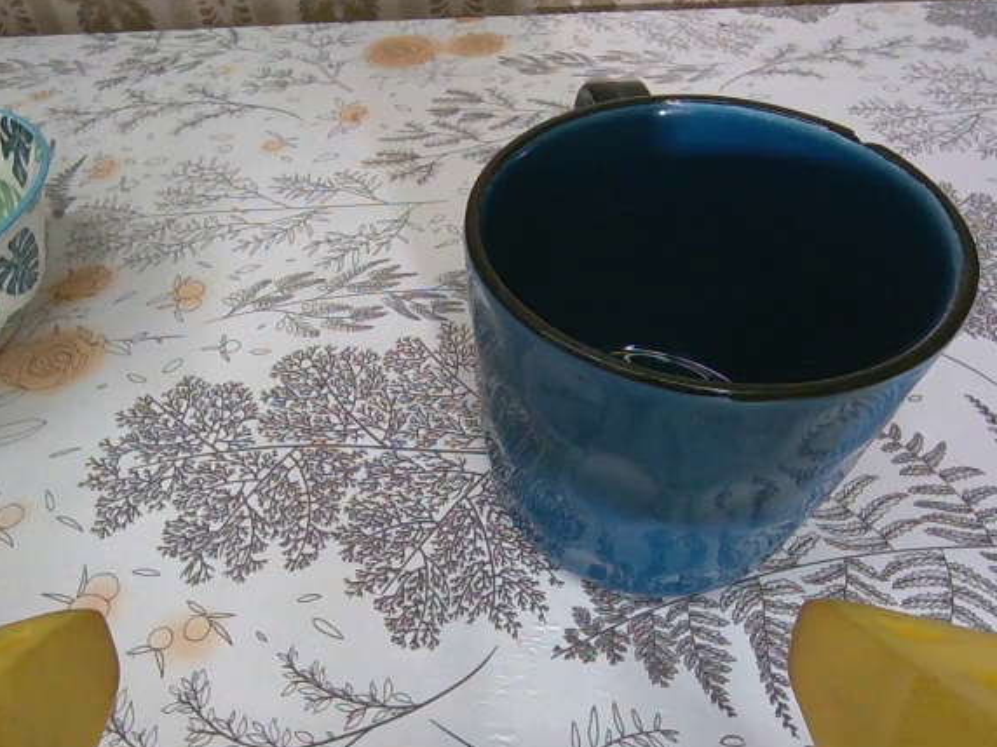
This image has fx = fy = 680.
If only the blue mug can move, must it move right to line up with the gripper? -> nope
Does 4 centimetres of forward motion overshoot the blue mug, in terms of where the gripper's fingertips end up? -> nope
